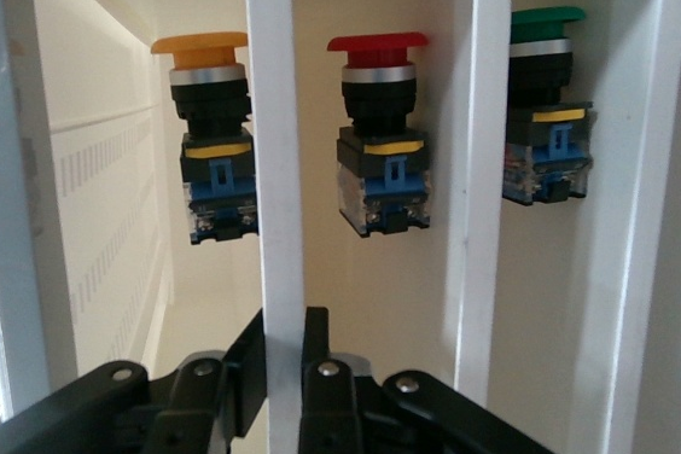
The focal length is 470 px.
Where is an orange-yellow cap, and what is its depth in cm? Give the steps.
Position in the image: (202, 48)
Edge pixels: (198, 33), (200, 68)
Apparent size = √((200 − 198)² + (68 − 33)²) = 35 px
True size ≈ 1.2 cm
Distance from the camera = focal length × true size ÷ apparent size = 470 × 1.2 ÷ 35 = 16.1 cm
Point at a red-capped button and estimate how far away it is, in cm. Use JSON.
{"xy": [376, 140], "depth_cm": 17.6}
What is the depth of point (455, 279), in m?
0.157
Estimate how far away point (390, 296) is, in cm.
22.7
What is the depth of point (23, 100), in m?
0.111
